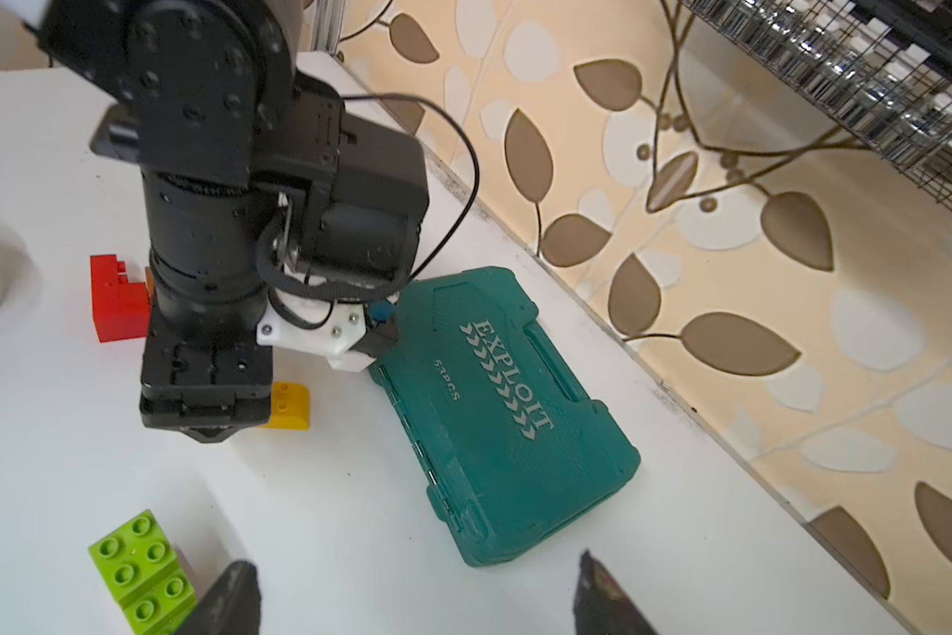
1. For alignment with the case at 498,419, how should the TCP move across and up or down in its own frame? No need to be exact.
Right by 7 cm, then down by 17 cm
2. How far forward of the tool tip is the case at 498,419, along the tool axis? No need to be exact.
Approximately 28 cm
